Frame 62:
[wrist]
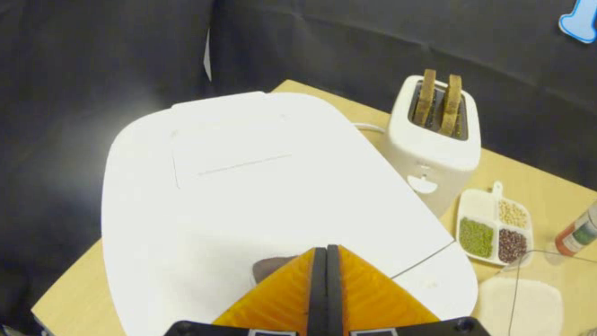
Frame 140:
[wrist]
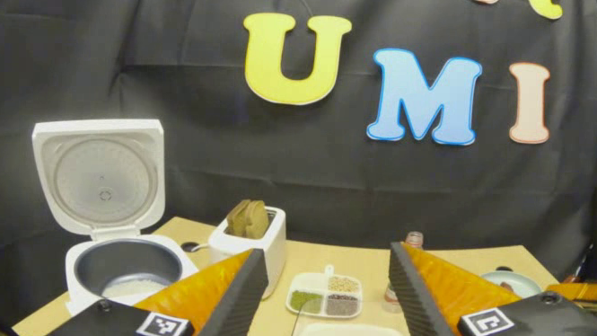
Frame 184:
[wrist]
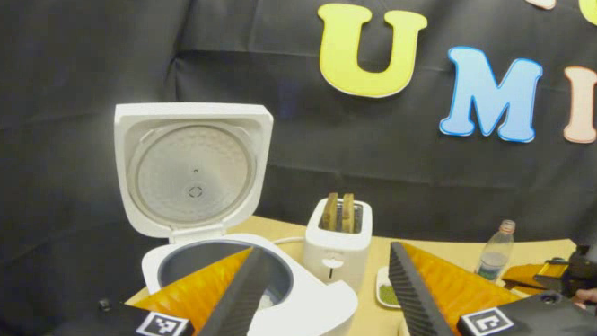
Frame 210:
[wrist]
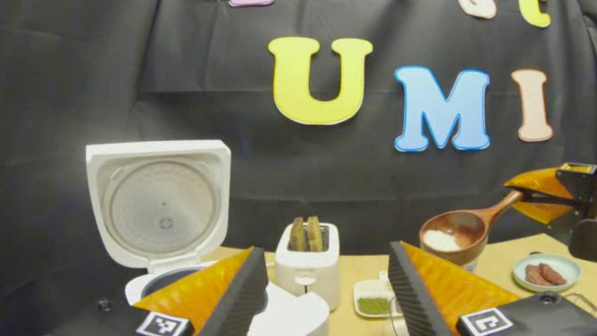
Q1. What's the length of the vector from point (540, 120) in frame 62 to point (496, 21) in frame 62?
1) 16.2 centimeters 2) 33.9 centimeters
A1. 2

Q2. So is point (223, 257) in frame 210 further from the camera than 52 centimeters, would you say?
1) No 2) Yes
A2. 2

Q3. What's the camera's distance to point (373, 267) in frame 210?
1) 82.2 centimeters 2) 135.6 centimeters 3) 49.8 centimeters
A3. 1

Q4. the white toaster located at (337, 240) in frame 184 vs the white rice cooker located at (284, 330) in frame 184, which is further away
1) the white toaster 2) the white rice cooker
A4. 1

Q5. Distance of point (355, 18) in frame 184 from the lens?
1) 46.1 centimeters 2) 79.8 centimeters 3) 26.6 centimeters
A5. 2

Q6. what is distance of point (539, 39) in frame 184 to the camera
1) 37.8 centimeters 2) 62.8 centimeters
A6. 2

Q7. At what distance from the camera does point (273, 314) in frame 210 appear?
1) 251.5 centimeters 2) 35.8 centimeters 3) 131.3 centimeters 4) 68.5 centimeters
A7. 2

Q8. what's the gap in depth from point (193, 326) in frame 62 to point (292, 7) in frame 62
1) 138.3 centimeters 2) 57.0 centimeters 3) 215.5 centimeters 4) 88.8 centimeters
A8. 2

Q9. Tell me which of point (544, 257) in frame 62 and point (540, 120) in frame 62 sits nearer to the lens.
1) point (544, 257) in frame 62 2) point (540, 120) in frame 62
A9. 1

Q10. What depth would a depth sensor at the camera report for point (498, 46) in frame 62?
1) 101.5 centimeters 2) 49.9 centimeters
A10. 2

